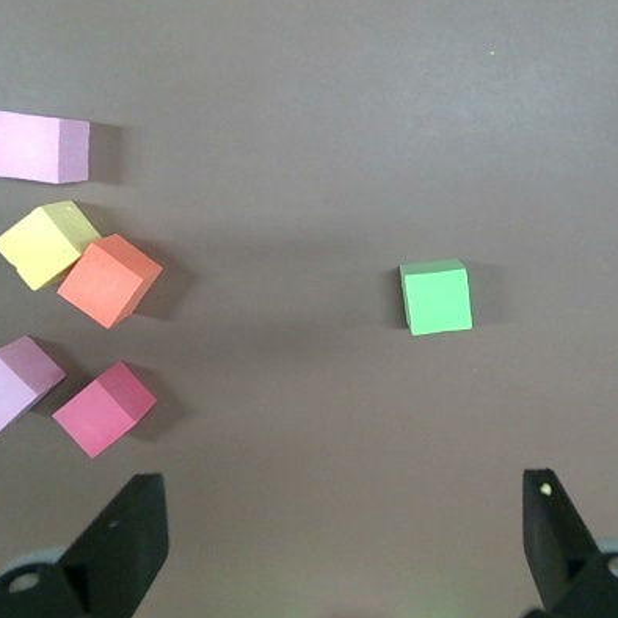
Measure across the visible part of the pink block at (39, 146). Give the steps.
Real span ≈ 5.9 cm
Edge pixels: (35, 181), (43, 117)
Apparent span = √((43 - 35)² + (181 - 117)²) = 64 px
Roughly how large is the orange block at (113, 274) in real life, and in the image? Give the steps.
Real span ≈ 7.6 cm
Edge pixels: (87, 312), (133, 247)
Apparent span = √((133 - 87)² + (312 - 247)²) = 80 px
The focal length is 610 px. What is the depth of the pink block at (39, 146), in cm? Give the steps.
Depth = focal length · real span / apparent span = 610 · 5.9 / 64 = 56.2 cm
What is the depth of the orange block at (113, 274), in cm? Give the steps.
Depth = focal length · real span / apparent span = 610 · 7.6 / 80 = 58.0 cm
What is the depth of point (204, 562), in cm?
68.9
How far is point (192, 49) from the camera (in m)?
0.593
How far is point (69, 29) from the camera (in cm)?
58.9
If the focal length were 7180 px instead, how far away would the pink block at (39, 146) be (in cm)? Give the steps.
Depth = focal length · real span / apparent span = 7180 · 5.9 / 64 = 661.9 cm
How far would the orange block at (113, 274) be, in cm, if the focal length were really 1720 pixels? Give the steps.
Depth = focal length · real span / apparent span = 1720 · 7.6 / 80 = 163.4 cm
